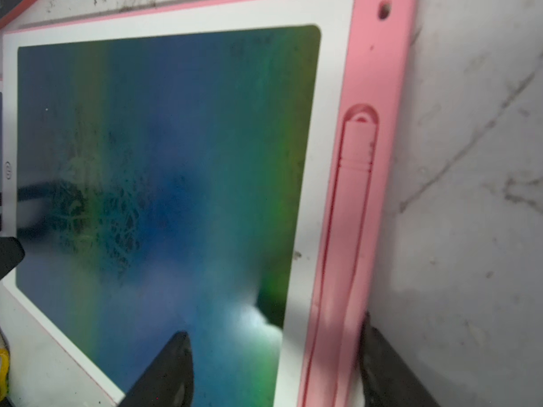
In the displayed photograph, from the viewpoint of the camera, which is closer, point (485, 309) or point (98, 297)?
point (485, 309)

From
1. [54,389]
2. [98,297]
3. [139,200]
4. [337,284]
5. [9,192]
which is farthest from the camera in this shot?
[54,389]

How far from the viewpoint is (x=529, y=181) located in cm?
7.1

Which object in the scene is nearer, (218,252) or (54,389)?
(218,252)

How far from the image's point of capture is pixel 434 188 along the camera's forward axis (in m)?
0.083

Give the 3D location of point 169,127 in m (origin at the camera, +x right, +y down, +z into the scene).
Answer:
(-0.044, -0.031, 0.129)

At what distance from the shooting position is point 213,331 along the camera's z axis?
0.425ft

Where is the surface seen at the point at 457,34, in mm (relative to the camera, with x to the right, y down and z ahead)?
(47, -40, 73)

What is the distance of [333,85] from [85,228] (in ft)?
0.556

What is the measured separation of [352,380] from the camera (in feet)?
0.339

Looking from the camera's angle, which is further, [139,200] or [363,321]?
[139,200]

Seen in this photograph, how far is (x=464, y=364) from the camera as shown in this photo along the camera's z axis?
0.286 feet

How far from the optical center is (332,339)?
0.099 m

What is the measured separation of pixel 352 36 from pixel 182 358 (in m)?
0.098

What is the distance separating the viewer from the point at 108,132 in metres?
0.157

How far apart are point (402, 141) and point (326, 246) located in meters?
0.037

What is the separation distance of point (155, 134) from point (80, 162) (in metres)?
0.076

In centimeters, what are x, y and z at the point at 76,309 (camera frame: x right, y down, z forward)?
(-12.9, 6.4, 20.5)

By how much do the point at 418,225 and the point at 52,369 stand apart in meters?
0.328

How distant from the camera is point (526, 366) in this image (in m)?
0.079

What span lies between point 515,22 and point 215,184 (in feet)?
0.325

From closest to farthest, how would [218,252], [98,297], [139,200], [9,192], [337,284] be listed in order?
[337,284] < [218,252] < [139,200] < [98,297] < [9,192]

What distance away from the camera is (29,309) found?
254 mm
